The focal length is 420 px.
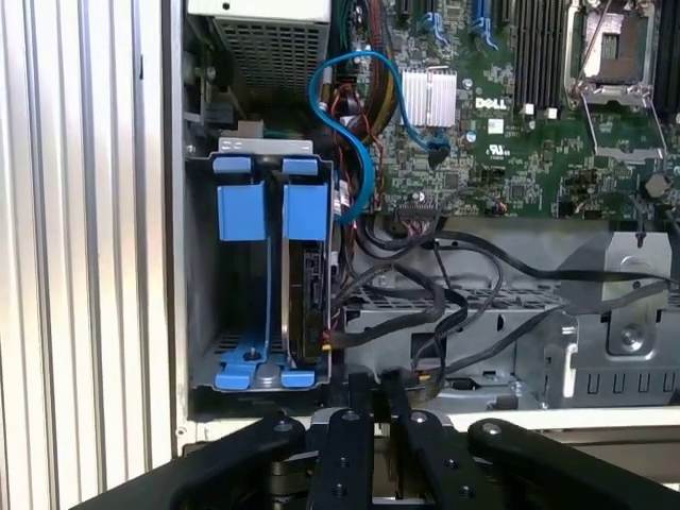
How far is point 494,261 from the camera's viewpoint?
36.5cm

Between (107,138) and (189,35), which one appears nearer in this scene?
(189,35)

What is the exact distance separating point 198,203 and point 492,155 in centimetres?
24.8

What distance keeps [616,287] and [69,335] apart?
414 mm

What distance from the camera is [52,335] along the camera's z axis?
1.111 ft

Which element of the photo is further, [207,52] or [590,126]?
[590,126]

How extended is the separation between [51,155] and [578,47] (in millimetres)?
435

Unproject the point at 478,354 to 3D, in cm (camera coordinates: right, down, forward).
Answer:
(9.0, 6.0, 27.1)

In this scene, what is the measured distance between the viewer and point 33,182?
327 mm

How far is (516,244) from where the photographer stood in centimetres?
37.2

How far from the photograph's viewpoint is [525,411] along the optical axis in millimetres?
211

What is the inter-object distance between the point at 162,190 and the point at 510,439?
0.321 meters

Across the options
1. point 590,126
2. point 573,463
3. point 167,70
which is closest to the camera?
point 573,463

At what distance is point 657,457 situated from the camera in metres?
0.215

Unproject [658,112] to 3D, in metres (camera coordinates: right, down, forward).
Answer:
(0.271, -0.126, 0.353)

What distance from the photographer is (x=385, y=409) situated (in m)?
0.134

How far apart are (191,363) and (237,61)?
16.4cm

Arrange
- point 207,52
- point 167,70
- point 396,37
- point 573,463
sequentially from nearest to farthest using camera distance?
point 573,463, point 167,70, point 207,52, point 396,37

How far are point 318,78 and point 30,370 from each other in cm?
32.4

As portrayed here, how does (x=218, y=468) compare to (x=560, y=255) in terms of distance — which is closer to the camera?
(x=218, y=468)

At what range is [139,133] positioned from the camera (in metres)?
0.335

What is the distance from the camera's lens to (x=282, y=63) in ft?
0.764

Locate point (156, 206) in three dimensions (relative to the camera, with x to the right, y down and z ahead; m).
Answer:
(-0.148, -0.044, 0.341)
